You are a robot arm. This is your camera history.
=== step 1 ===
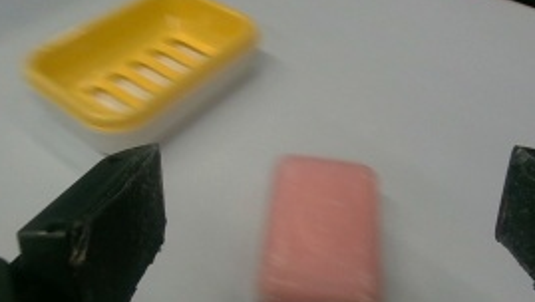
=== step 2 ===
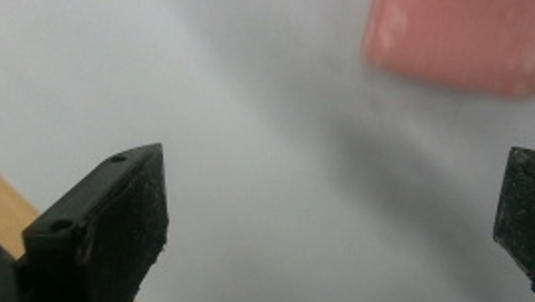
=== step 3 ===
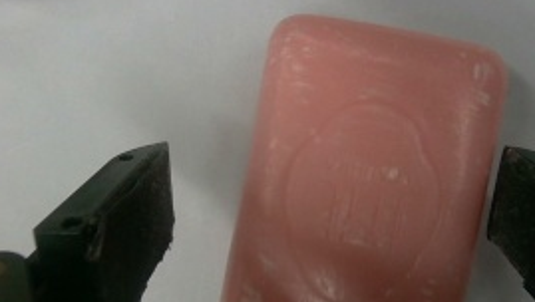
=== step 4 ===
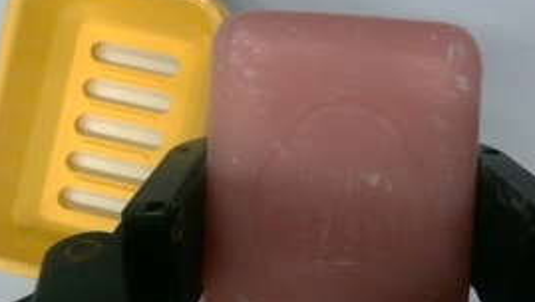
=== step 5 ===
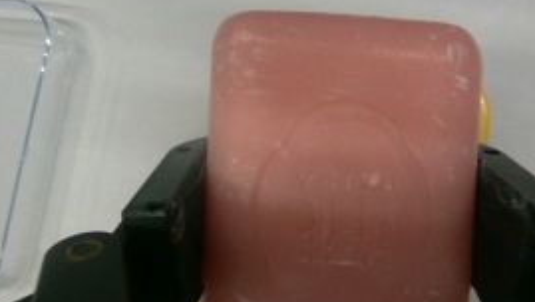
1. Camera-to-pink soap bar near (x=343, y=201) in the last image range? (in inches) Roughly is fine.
3 inches
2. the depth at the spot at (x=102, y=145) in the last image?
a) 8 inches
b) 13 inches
a
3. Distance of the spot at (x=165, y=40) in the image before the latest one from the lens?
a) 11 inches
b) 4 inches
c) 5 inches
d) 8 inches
d
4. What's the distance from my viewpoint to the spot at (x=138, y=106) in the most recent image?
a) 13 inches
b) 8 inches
b
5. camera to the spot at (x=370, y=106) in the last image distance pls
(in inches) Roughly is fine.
3 inches
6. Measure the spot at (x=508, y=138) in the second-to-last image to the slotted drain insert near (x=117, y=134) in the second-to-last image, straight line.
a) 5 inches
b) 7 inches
b
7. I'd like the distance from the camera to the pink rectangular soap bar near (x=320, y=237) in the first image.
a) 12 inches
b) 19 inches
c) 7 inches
c
